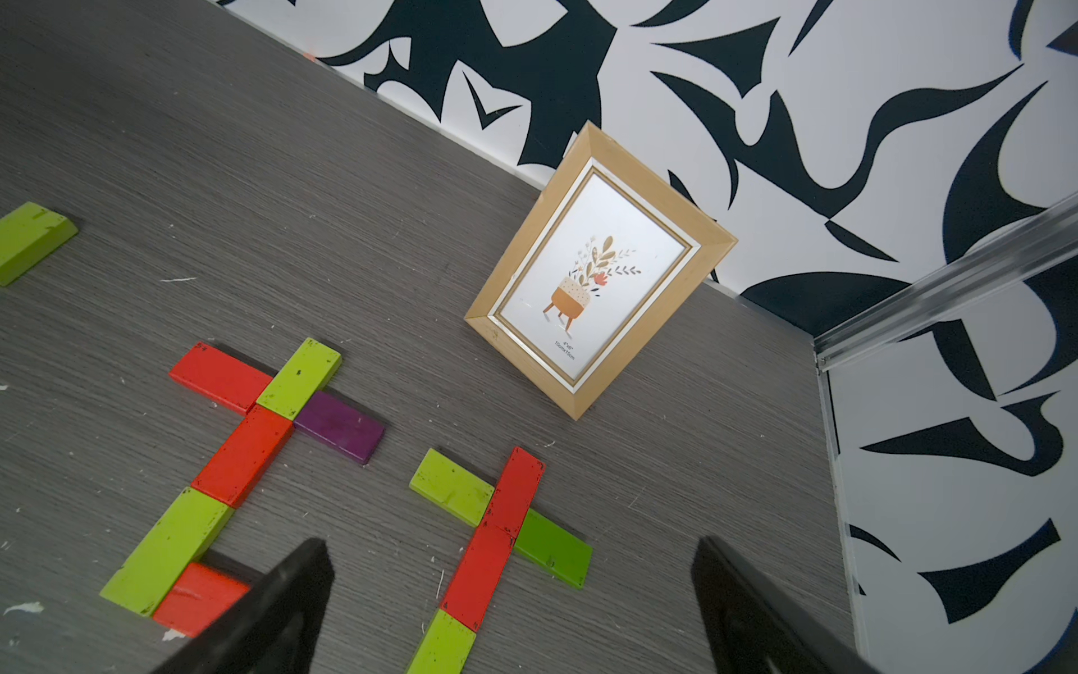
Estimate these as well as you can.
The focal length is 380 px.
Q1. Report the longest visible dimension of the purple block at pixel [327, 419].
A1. 6.0 centimeters.

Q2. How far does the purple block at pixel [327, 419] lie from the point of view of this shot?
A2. 28.3 centimeters.

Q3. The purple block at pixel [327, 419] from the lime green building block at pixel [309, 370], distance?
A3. 4.1 centimeters.

